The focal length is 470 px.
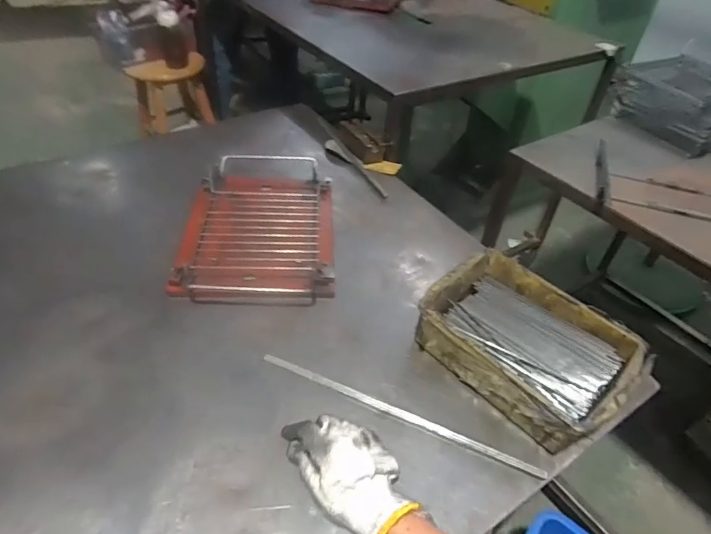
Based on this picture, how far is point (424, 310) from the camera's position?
1.986 feet

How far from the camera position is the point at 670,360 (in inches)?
54.64

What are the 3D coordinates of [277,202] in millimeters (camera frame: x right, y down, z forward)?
(-140, -116, 849)

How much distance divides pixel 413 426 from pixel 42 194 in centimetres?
78.0

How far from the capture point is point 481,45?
114.9 centimetres

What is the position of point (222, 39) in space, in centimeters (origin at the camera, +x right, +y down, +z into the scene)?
(-52.8, -90.2, 187.8)

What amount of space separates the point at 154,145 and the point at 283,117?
0.291m

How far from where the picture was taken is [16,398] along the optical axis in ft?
1.772

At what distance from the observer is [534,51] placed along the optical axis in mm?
1110

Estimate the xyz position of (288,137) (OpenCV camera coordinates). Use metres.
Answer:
(-0.151, -0.291, 1.062)

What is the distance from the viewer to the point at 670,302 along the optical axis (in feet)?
6.082

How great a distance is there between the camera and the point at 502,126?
1948 mm

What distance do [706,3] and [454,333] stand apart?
5.090ft

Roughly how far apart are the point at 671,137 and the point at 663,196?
0.208 meters

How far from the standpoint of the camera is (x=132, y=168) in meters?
0.976

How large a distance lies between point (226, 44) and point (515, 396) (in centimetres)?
184.5

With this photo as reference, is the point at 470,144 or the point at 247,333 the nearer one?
the point at 247,333

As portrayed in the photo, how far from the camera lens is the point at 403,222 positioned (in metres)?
0.868

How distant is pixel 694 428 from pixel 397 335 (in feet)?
3.780

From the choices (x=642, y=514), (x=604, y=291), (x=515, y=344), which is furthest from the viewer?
(x=604, y=291)

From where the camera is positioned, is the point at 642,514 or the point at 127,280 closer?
the point at 127,280

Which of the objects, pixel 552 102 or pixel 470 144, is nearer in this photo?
pixel 552 102

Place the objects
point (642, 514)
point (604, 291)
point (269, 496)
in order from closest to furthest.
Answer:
1. point (269, 496)
2. point (642, 514)
3. point (604, 291)
